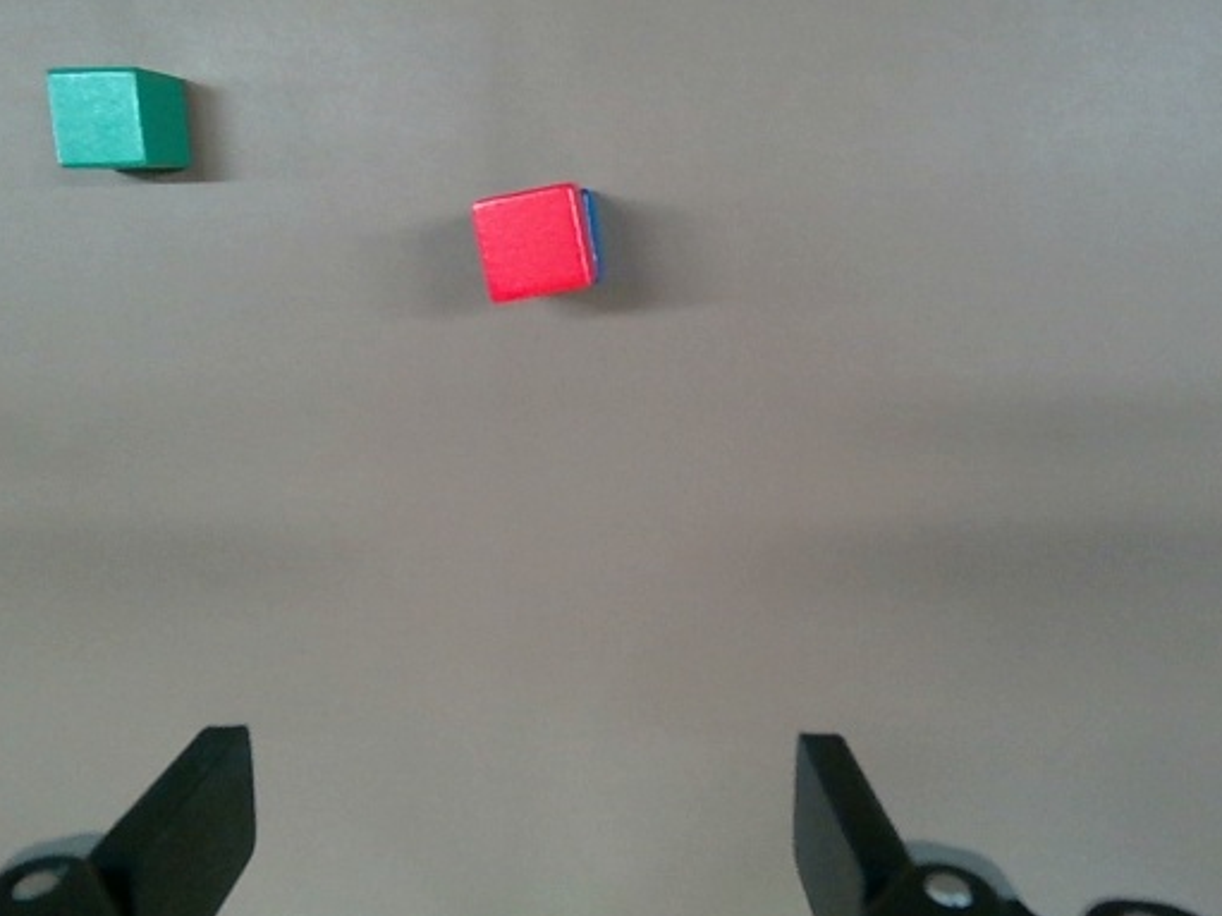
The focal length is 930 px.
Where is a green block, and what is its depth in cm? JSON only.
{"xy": [118, 115], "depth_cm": 47.6}
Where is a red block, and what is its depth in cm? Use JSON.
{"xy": [536, 247], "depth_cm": 44.7}
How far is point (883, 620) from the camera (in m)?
0.566
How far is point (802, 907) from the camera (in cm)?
61.5
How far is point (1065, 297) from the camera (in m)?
0.518
